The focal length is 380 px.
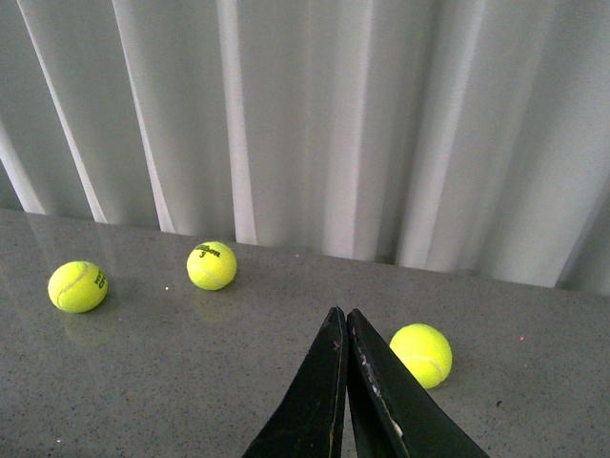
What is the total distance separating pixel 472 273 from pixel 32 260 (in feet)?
2.400

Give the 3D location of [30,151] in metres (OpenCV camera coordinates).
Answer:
(-0.483, -0.144, 0.659)

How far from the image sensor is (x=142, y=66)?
1.683ft

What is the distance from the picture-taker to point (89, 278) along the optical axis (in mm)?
488

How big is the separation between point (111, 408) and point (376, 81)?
1.577 ft

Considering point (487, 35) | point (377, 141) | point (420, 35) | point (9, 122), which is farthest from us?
point (9, 122)

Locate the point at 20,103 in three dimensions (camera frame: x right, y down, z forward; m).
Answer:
(-0.465, -0.212, 0.614)

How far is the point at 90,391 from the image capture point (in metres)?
0.409

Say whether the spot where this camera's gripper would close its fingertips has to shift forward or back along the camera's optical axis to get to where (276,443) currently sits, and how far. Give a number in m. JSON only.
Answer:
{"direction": "back", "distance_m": 0.042}

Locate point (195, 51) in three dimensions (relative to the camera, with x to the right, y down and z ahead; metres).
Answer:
(-0.153, -0.255, 0.528)

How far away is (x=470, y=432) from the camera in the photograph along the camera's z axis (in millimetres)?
380

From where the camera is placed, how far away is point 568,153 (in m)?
0.491

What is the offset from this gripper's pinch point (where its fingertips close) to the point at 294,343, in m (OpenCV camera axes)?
(-0.021, 0.115, 0.376)

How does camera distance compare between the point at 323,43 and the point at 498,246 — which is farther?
the point at 498,246

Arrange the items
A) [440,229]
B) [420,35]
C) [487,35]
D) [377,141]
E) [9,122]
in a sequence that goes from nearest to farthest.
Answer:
[487,35], [420,35], [377,141], [440,229], [9,122]

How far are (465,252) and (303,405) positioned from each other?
61.4 cm

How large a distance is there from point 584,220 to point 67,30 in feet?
2.542

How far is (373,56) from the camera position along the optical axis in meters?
0.456

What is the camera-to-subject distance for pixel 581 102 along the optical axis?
0.460 metres

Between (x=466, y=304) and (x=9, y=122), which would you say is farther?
(x=9, y=122)

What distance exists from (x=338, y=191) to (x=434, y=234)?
159 millimetres

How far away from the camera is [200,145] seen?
24.17 inches

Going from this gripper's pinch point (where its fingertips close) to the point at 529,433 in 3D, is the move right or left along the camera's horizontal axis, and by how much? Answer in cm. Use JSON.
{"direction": "right", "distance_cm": 22.0}

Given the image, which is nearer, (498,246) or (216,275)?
(216,275)

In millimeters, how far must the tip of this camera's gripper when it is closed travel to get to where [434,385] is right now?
360

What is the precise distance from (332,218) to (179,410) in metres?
0.349

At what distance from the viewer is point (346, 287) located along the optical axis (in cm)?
57.3
